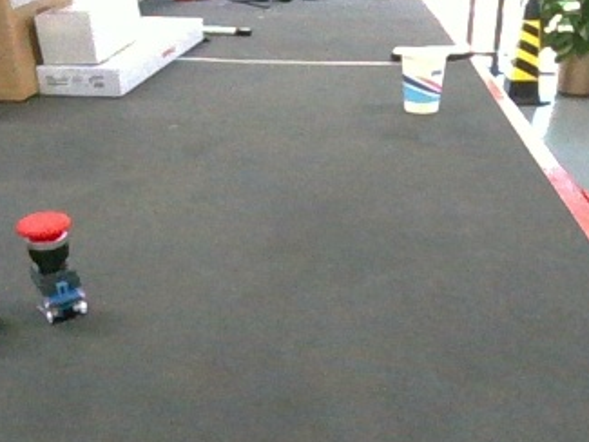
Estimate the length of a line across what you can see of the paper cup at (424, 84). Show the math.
Physical size ≈ 9.0 cm
Endpoints: (424, 49), (424, 113)
Size in pixels = 113 - 49 = 64 px
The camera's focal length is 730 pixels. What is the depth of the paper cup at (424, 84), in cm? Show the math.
Distance = focal length · physical size / size in pixels = 730 · 9.0 / 64 = 102.7 cm
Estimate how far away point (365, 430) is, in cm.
45.2
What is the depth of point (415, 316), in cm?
58.4
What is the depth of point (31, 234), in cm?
51.8
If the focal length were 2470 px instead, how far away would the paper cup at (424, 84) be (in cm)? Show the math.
Distance = focal length · physical size / size in pixels = 2470 · 9.0 / 64 = 347.3 cm
